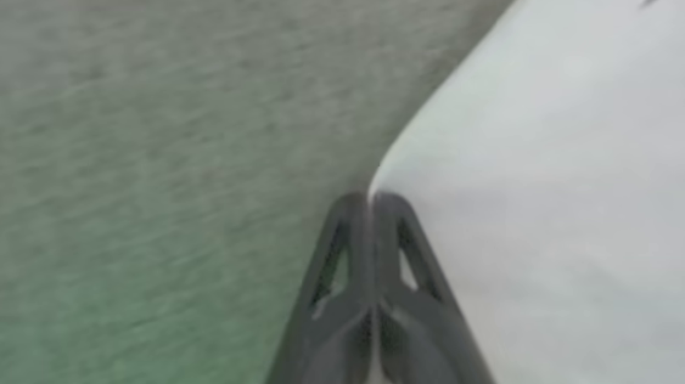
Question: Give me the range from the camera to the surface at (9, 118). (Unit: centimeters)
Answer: Around 10.1 cm

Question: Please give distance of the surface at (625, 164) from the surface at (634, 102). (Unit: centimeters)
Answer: Around 1.1 cm

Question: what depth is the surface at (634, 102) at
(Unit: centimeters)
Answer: Around 10.0 cm

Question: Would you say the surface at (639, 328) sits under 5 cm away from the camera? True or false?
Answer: False

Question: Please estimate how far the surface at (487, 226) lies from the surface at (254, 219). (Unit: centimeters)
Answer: Around 4.0 cm

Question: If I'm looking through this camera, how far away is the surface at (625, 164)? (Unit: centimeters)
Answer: Around 10.2 cm

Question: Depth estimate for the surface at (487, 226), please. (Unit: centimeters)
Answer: Around 10.1 cm

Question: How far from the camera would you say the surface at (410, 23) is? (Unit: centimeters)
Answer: Around 10.4 cm

